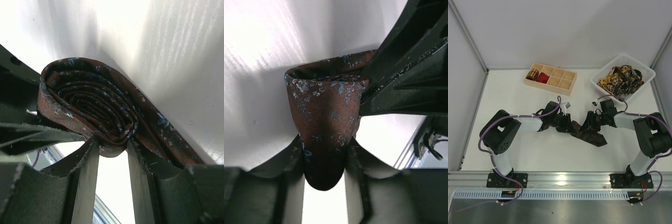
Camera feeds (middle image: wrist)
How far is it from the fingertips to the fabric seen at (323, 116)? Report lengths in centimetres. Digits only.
5.4

